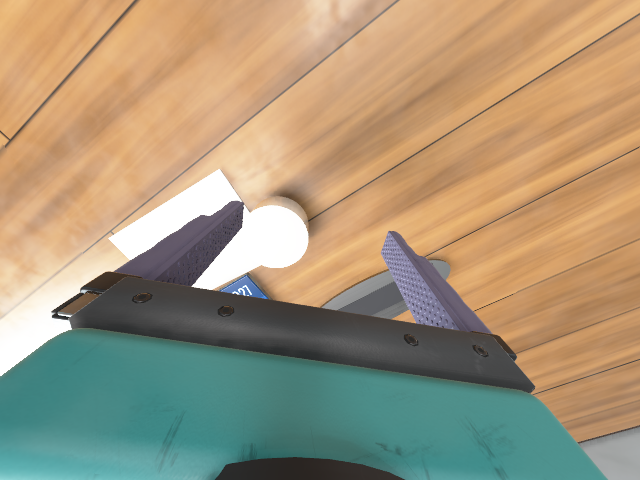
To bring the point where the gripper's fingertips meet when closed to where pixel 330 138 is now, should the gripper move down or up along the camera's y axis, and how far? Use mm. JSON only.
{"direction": "up", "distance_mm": 111}

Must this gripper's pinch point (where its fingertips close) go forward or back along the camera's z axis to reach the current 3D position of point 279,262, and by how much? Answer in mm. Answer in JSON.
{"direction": "forward", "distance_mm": 76}

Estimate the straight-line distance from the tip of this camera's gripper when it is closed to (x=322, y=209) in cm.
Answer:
10.8

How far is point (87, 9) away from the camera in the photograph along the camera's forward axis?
0.228 metres

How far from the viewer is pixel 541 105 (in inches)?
10.27

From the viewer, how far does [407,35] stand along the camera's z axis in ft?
0.774

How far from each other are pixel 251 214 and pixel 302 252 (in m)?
0.074

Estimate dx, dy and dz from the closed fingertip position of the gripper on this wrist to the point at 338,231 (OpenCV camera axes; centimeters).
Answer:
(3.0, -0.2, 11.7)

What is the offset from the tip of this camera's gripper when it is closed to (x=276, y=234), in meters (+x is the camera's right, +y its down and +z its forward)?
(-0.047, 0.004, 0.062)

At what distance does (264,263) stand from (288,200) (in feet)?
0.277

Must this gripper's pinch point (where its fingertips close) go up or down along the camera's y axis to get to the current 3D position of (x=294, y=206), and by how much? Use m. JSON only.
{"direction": "up", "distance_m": 0.031}

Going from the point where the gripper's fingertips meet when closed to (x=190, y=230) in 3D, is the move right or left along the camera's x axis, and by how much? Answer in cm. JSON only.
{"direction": "left", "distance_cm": 7.0}

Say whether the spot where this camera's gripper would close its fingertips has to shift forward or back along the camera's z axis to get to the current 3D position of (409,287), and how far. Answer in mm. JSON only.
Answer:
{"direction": "back", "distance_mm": 56}

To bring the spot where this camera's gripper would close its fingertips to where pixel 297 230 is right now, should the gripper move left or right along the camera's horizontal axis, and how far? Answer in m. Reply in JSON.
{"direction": "left", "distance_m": 0.022}

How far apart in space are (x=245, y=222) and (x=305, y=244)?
0.241ft

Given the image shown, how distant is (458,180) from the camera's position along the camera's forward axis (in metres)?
0.295

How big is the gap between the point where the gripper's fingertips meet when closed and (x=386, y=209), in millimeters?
143

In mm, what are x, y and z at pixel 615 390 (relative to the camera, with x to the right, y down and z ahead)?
(595, 303, 465)

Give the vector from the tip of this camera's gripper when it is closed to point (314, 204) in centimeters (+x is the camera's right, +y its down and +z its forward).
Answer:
(-0.3, -3.7, 10.1)

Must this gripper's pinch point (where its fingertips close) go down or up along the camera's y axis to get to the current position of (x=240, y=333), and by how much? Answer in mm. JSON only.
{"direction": "down", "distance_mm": 36}
